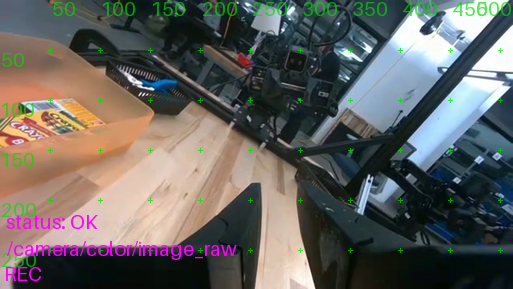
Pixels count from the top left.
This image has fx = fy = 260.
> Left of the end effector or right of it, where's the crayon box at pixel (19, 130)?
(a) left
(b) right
(a) left
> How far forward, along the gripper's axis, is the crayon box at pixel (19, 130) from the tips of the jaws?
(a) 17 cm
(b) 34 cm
(a) 17 cm
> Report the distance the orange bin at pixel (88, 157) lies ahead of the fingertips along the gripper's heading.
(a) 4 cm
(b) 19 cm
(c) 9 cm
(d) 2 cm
(b) 19 cm
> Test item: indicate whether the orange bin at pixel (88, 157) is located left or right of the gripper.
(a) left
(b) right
(a) left
